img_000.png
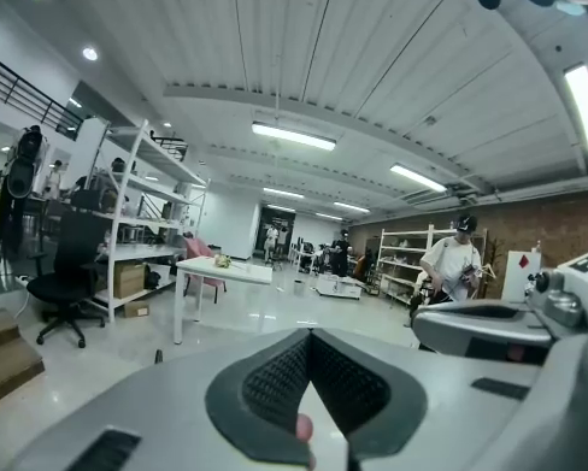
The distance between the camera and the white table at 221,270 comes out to one hundred forty-five centimetres.
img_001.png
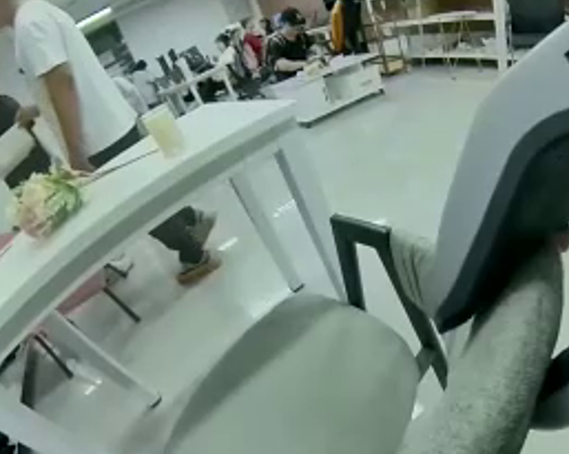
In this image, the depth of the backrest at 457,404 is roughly eight centimetres.
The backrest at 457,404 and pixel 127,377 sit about one hundred thirty-two centimetres from each other.
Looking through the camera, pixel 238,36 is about five hundred sixteen centimetres away.
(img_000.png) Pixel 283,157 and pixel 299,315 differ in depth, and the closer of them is pixel 299,315.
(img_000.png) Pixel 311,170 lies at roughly four hundred one centimetres from the camera.
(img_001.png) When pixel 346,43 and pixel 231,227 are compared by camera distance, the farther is pixel 346,43.
